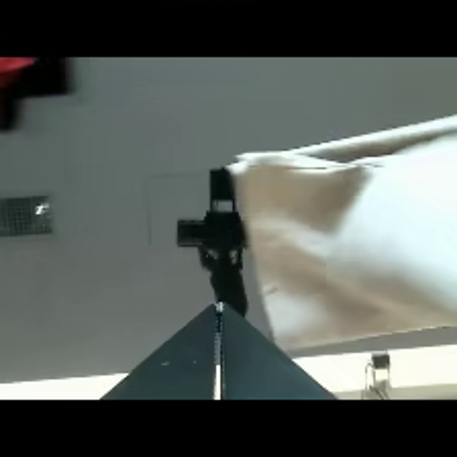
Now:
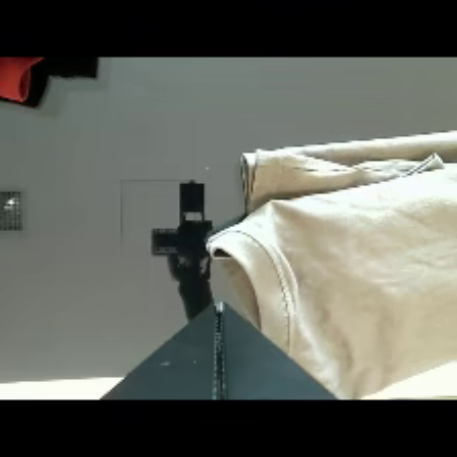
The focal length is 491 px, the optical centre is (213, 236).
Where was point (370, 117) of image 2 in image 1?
[361, 111]
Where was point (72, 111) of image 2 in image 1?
[50, 131]
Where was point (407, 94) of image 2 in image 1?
[400, 84]
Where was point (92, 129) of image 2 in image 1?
[72, 148]
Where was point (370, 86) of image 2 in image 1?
[359, 78]
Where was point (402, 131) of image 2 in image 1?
[398, 124]
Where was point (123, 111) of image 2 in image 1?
[101, 127]
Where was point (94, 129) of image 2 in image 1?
[74, 148]
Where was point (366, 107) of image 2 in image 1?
[356, 101]
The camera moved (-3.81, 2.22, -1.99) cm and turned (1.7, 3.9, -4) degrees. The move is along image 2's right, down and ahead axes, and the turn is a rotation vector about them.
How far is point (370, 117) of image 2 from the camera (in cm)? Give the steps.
Same point in image 1: (361, 111)
Lens distortion: small
Corrected for the turn = (361, 111) rotated by (-1.7, -3.9, 4) degrees = (332, 138)
Shift in x = 332 − 370 = -38 px
Pixels from centre = 332 − 213 = 119 px
Depth = (focal length × move right − pixels from centre × move ahead) ÷ shift = (491 × (-3.81) − 119 × (-1.99)) ÷ (-38) = (-1870.71 − (-236.81)) ÷ (-38) = -1633.9 ÷ (-38) = 43.0 cm
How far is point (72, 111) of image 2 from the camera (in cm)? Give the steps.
Same point in image 1: (50, 131)
Lens distortion: small
Corrected for the turn = (50, 131) rotated by (-1.7, -3.9, 4) degrees = (21, 131)
Shift in x = 21 − 72 = -51 px
Pixels from centre = 21 − 213 = -192 px
Depth = (focal length × move right − pixels from centre × move ahead) ÷ shift = (491 × (-3.81) − (-192) × (-1.99)) ÷ (-51) = (-1870.71 − 382.08) ÷ (-51) = -2252.79 ÷ (-51) = 44.2 cm
